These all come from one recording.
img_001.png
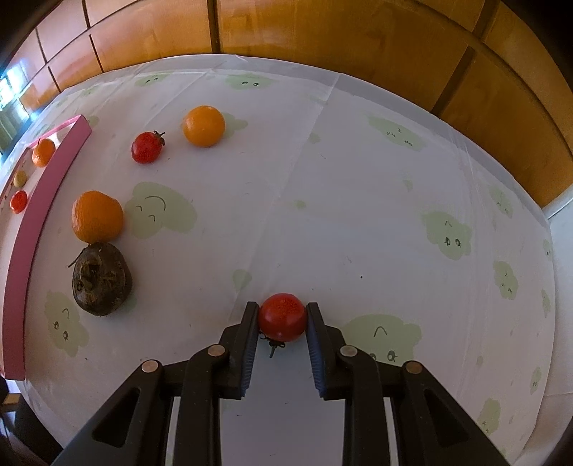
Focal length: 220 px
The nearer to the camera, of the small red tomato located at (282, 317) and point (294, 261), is the small red tomato located at (282, 317).
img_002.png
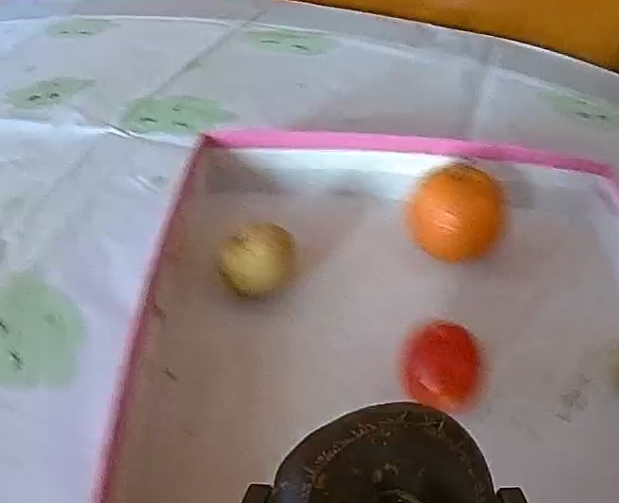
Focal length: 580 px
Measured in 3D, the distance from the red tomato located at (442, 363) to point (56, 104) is 29.1 centimetres.
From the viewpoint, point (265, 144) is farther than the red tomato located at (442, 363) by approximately 8.0 centimetres.
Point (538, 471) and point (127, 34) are 40.7 centimetres apart.
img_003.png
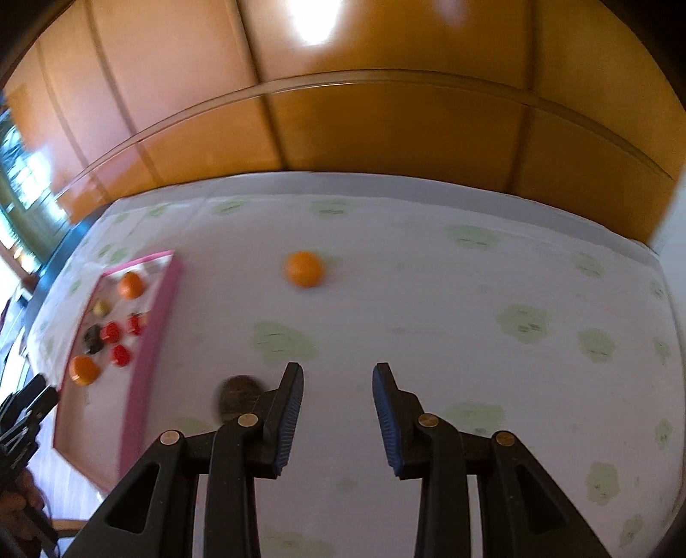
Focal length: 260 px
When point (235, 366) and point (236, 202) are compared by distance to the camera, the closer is point (235, 366).
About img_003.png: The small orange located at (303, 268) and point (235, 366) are 11.3 centimetres apart.
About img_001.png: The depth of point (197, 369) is 6.4 centimetres.
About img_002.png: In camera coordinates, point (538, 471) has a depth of 16.0 centimetres.
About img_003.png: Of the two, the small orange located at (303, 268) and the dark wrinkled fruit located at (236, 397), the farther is the small orange.
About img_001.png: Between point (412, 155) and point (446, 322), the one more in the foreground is point (446, 322).
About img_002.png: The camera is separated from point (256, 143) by 24.4 centimetres.
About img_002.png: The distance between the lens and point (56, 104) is 33.4 centimetres.
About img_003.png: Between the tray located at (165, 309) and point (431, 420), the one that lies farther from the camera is the tray located at (165, 309).
